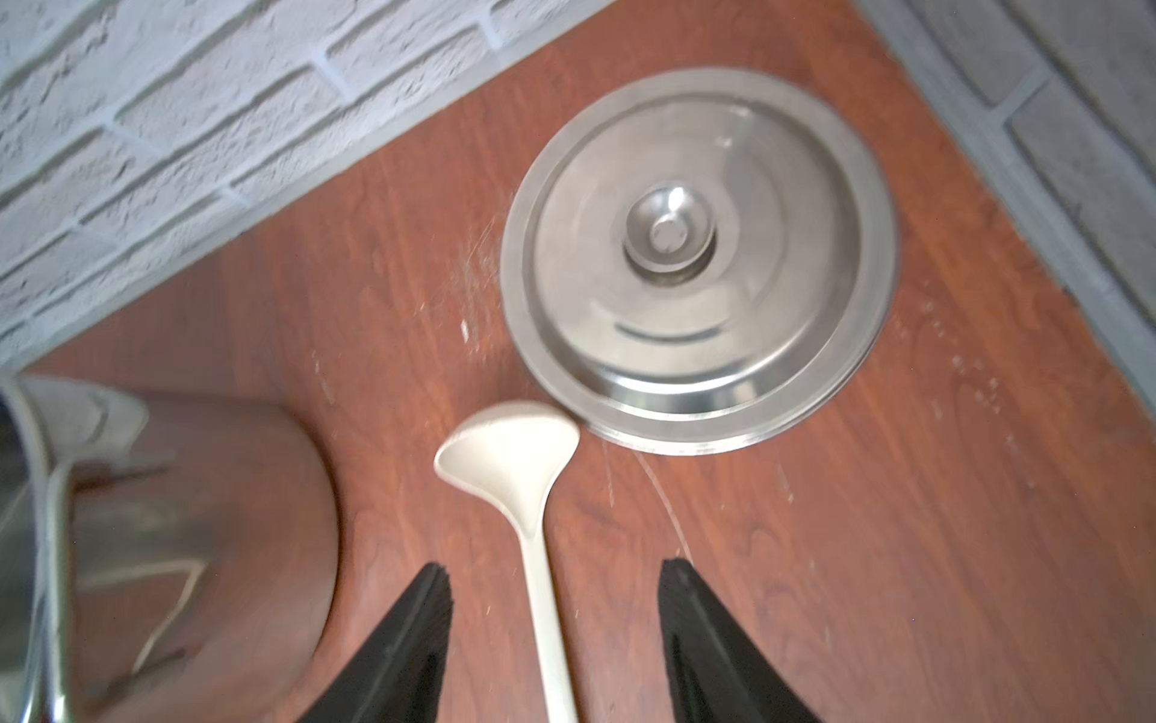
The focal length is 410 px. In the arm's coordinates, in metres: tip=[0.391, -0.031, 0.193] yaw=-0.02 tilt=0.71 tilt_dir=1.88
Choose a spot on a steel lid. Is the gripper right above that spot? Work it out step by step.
Steel lid: pixel (700, 244)
Going straight down, the gripper lands at: (635, 496)
Gap right in the picture ≈ 0.047 m
Gap up in the picture ≈ 0.145 m
Picture right, in the arm's axes = (cos(yaw), sin(yaw)) = (cos(-0.02), sin(-0.02)) = (1.000, -0.020)
Picture up, in the arm's axes = (-sin(yaw), cos(yaw)) = (0.020, 1.000)
Move = gap right × picture right + gap up × picture up = 0.047 × (1.000, -0.020) + 0.145 × (0.020, 1.000) = (0.050, 0.144) m
Goal = tip + move = (0.391, -0.031) + (0.050, 0.144) = (0.441, 0.113) m
Distance to move = √(0.050² + 0.144²) = 0.152 m
Lined up (within 0.02 m)? 0.152 ≥ 0.02, so no
